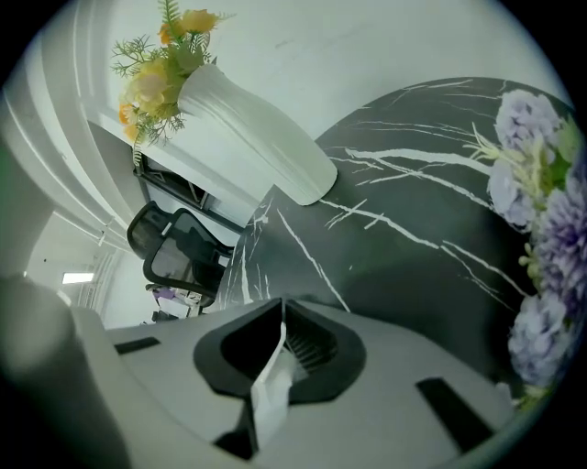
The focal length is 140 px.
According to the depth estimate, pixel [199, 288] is sixty-eight centimetres from the camera.
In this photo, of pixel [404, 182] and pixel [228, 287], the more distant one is pixel [228, 287].
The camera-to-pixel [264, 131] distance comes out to fourteen centimetres.
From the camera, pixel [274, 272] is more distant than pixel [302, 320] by thirteen centimetres.
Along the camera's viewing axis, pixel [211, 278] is seventy-five centimetres out.
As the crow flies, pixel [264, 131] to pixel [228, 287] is thirty-four centimetres.
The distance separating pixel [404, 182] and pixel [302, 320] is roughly sixteen centimetres.
